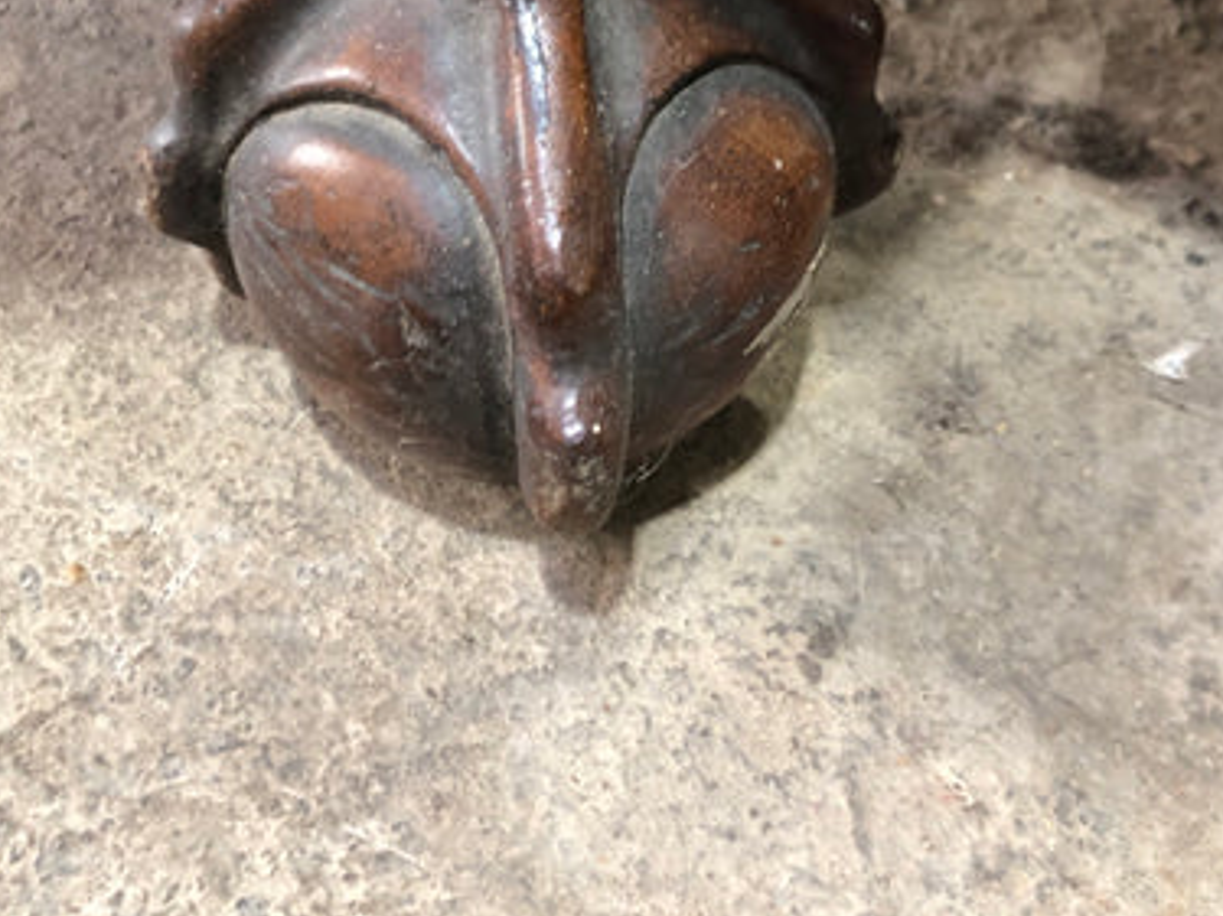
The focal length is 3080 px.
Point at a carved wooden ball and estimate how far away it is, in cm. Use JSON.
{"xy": [441, 278], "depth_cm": 37.8}
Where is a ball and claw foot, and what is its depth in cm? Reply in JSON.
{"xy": [529, 154], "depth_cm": 37.3}
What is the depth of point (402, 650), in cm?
41.5
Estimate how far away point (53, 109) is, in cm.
47.9
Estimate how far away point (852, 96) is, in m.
0.417
